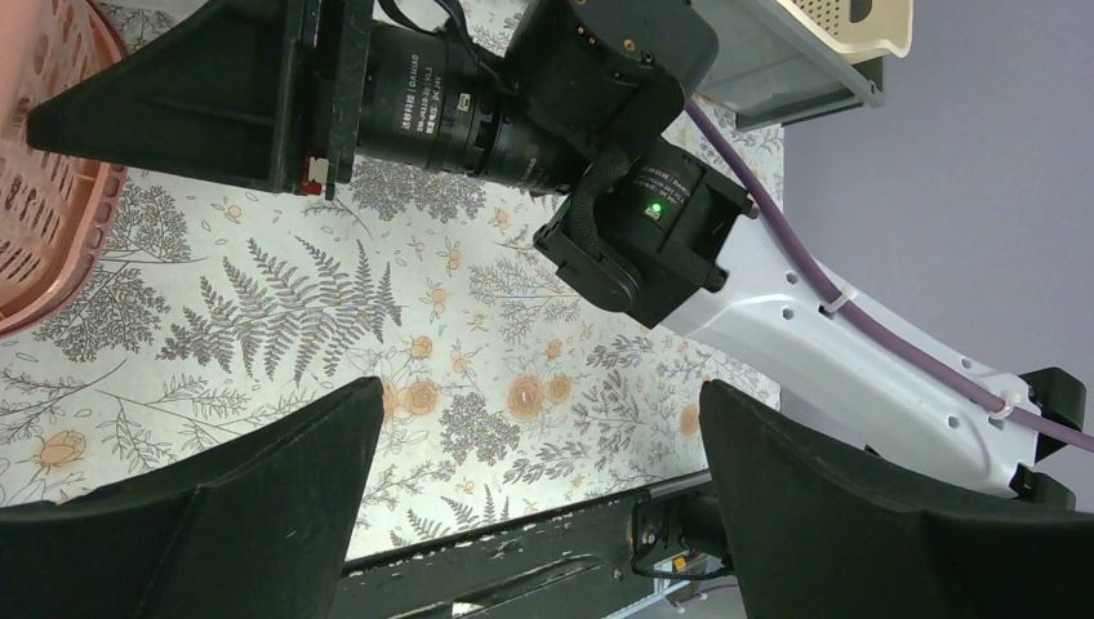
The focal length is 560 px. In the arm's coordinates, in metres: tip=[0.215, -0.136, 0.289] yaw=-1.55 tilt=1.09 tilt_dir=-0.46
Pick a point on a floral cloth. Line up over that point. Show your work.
Floral cloth: pixel (263, 297)
Where the gripper would land: (259, 354)
Gap right in the picture ≈ 0.002 m
Gap up in the picture ≈ 0.037 m
Picture right, in the arm's axes = (cos(yaw), sin(yaw)) = (cos(-1.55), sin(-1.55)) = (0.021, -1.000)
Picture up, in the arm's axes = (-sin(yaw), cos(yaw)) = (1.000, 0.021)
Move = gap right * picture right + gap up * picture up = 0.002 * (0.021, -1.000) + 0.037 * (1.000, 0.021) = (0.037, -0.001) m
Goal = tip + move = (0.215, -0.136) + (0.037, -0.001) = (0.252, -0.137) m
Distance to move = sqrt(0.037^2 + (-0.001)^2) = 0.037 m
Lined up before moving (within 0.02 m)? 0.037 >= 0.02, so no
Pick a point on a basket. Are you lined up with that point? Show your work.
Basket: pixel (62, 41)
Where the gripper would land: (259, 354)
Gap right in the picture ≈ -0.100 m
Gap up in the picture ≈ 0.123 m
Picture right, in the arm's axes = (cos(yaw), sin(yaw)) = (cos(-1.55), sin(-1.55)) = (0.021, -1.000)
Picture up, in the arm's axes = (-sin(yaw), cos(yaw)) = (1.000, 0.021)
Move = gap right * picture right + gap up * picture up = -0.100 * (0.021, -1.000) + 0.123 * (1.000, 0.021) = (0.121, 0.103) m
Goal = tip + move = (0.215, -0.136) + (0.121, 0.103) = (0.336, -0.033) m
Distance to move = sqrt(0.121^2 + 0.103^2) = 0.159 m
Lined up (within 0.02 m)? 0.159 >= 0.02, so no
